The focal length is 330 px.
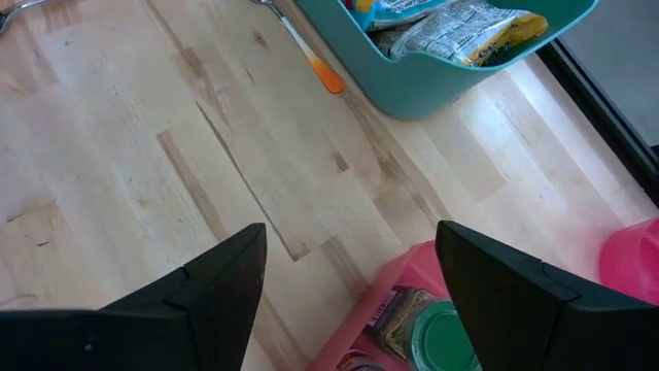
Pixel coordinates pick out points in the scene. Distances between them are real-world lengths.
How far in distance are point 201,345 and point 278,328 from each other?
0.216 meters

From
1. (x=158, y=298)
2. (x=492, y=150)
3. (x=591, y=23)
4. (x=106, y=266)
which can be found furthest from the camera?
(x=591, y=23)

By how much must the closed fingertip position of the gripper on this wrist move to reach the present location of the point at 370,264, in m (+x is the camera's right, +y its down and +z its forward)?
(0.026, 0.051, 0.180)

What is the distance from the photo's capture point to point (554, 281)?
0.225 feet

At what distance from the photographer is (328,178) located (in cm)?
30.2

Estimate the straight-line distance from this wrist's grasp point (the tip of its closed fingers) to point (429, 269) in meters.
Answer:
0.162

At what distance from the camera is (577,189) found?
1.139ft

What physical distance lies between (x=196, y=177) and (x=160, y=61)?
0.380ft

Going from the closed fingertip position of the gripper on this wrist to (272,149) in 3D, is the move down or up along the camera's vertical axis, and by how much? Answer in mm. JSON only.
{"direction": "up", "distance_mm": 49}

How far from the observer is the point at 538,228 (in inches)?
12.88

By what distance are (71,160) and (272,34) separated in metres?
0.208

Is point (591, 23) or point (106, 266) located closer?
point (106, 266)

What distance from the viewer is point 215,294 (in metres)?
0.069

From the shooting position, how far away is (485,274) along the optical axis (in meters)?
0.087

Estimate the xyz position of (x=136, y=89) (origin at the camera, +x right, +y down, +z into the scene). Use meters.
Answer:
(-0.168, -0.083, 0.292)

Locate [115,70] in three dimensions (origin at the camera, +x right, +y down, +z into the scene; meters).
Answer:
(-0.187, -0.100, 0.293)

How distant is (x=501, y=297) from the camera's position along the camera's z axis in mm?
81

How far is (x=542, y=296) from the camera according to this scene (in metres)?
0.067

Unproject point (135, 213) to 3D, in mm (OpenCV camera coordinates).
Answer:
(-154, 24, 266)

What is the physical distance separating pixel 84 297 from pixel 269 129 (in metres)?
0.193

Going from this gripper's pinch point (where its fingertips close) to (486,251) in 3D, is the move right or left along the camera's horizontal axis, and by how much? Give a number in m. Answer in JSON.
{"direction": "right", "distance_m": 0.030}

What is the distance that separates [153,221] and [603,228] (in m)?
0.430

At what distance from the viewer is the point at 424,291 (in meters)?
0.204

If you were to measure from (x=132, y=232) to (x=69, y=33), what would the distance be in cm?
19.0

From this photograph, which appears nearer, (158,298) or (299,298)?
(158,298)

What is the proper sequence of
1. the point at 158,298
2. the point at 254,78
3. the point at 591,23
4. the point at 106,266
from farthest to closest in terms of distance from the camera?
the point at 591,23 > the point at 254,78 > the point at 106,266 > the point at 158,298

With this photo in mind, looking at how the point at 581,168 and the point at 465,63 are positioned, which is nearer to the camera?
the point at 465,63
